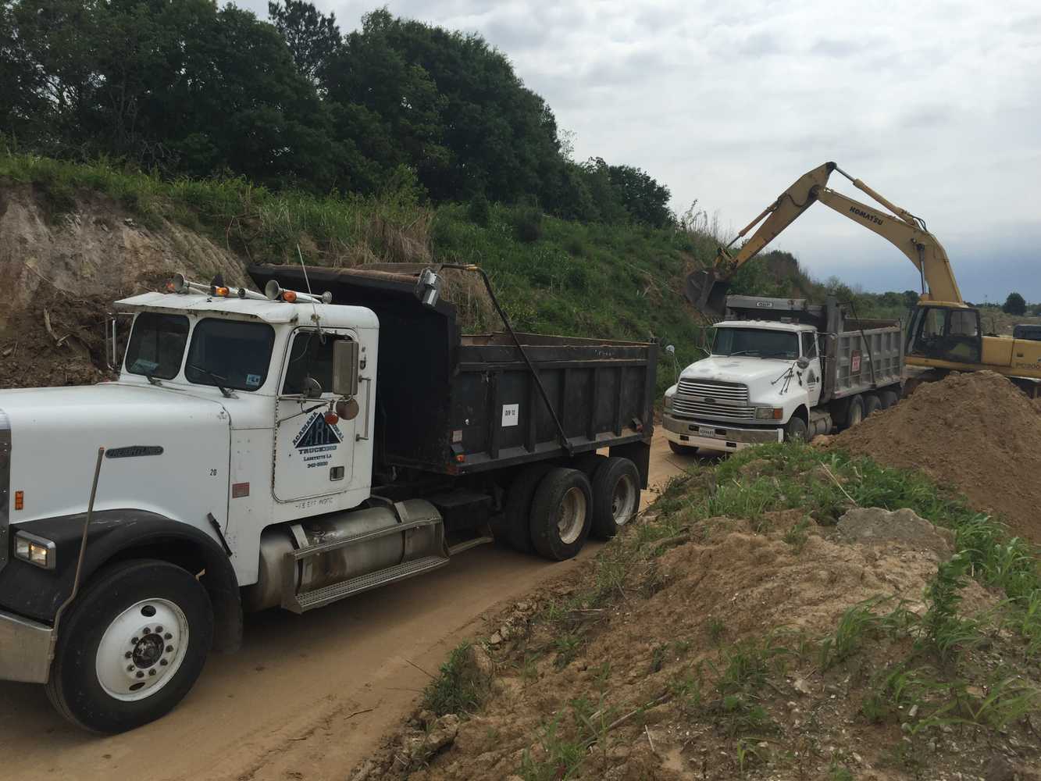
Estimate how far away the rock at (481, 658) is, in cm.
510.5
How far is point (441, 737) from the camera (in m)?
4.270
